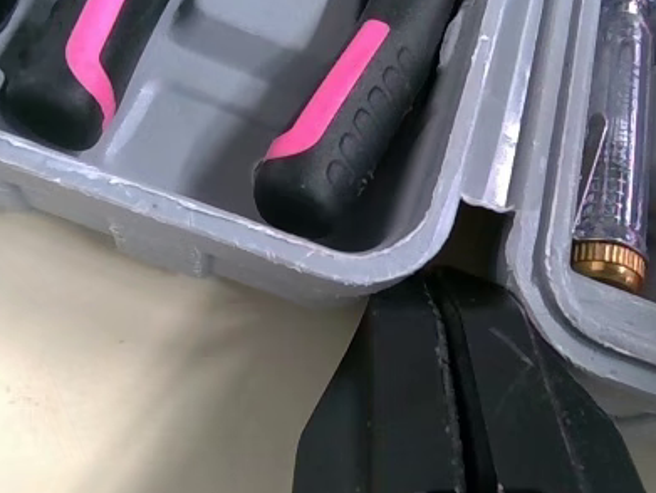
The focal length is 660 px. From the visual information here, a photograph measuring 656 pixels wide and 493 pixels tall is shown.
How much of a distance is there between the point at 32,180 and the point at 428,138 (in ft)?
0.160

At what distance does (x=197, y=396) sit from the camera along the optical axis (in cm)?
9.4

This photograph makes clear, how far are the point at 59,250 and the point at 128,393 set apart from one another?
2.3 centimetres

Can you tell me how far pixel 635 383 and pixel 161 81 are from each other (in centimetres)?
7.8

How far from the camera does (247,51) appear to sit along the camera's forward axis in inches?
4.02

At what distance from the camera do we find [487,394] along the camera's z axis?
0.209 ft

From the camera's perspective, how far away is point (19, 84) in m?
0.081

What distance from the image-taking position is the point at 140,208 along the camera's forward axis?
74 mm

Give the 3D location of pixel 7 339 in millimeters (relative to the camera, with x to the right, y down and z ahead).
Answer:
(-43, 12, 92)

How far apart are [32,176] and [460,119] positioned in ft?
0.172

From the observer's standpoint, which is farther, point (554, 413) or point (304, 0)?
point (304, 0)

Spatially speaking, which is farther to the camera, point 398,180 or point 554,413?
point 398,180

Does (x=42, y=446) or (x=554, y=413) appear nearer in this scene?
(x=554, y=413)

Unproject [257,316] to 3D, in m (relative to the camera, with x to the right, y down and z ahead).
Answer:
(-0.010, 0.010, 0.099)

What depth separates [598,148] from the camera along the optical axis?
0.320ft

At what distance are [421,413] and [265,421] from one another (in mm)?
37

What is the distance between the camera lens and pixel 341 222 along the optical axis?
0.277ft

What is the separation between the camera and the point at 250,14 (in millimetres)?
103

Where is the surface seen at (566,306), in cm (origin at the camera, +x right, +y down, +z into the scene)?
(2.9, 0.7, 7.9)

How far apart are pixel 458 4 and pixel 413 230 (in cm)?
4.5

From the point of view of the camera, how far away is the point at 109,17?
0.087m
